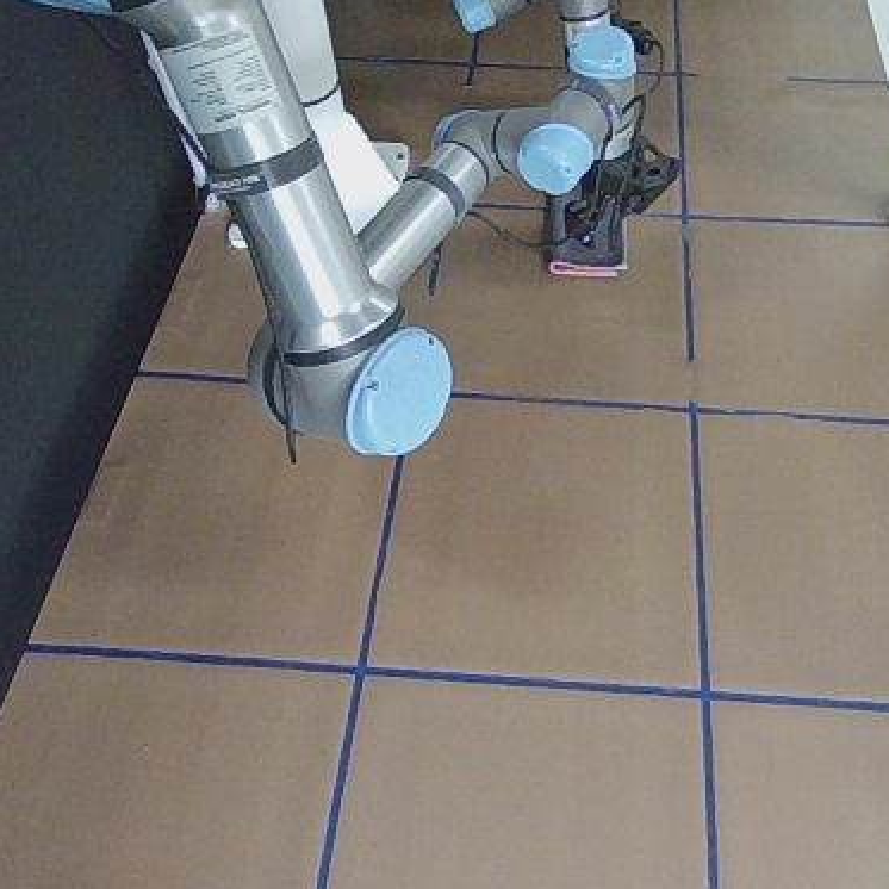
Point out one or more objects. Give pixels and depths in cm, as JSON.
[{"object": "pink towel", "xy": [561, 268], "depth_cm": 139.0}]
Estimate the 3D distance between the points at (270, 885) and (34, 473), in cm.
65.5
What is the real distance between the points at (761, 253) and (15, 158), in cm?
105.5
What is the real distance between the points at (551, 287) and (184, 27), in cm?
80.8
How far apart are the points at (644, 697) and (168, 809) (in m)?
0.529
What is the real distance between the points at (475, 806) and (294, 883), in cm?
19.5
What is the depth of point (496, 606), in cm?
106.5
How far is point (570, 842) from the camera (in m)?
0.915
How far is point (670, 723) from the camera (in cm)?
98.5
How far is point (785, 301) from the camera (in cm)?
135.1
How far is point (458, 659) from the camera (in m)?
1.027
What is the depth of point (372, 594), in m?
1.077
